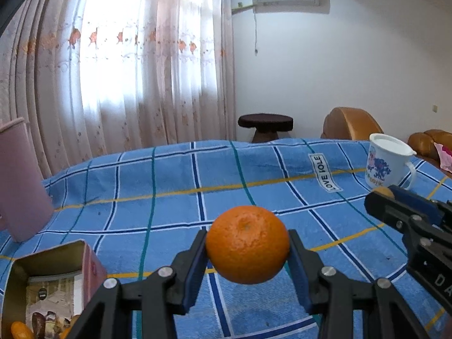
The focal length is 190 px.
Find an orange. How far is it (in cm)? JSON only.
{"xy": [246, 241], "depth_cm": 9.4}
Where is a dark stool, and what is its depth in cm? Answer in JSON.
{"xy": [267, 124], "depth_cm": 190.7}
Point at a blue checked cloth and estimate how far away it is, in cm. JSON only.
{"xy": [139, 207], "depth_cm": 27.6}
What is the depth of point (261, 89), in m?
2.252
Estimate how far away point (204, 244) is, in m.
0.103
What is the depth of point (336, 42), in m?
1.669
